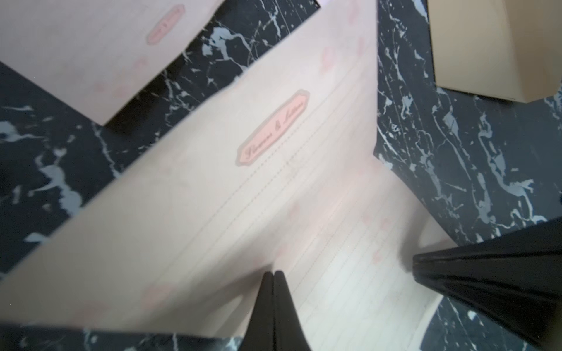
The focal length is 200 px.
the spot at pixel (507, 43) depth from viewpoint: 8.1 in
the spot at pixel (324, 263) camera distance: 4.4 in
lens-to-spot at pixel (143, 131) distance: 4.3 in
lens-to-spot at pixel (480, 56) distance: 7.6 in
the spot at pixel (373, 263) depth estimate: 4.8 in
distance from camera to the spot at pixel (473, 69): 7.3 in
